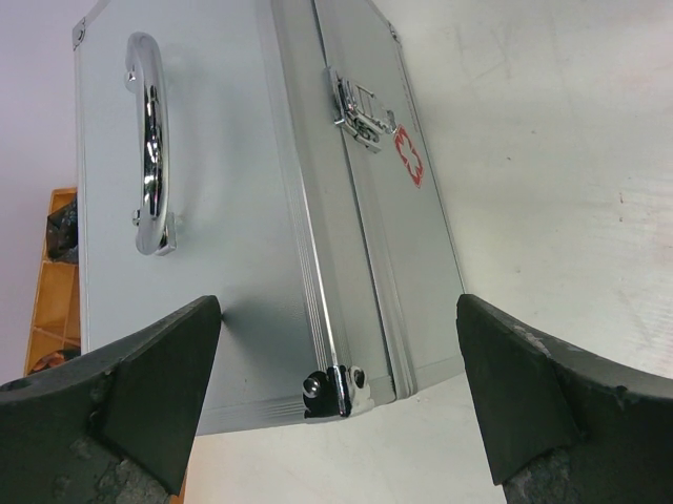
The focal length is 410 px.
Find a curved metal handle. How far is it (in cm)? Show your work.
Location: (155, 238)
Edges: (141, 32), (156, 254)
Size in the image = sqrt((156 - 141)^2 + (254 - 32)^2) = 223 px
Actual size ≈ 9.5 cm
Depth = focal length * actual size / size in the image = 410 * 9.5 / 223 = 17.5 cm
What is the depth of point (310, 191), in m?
0.139
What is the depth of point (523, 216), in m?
0.247
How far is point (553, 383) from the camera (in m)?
0.081
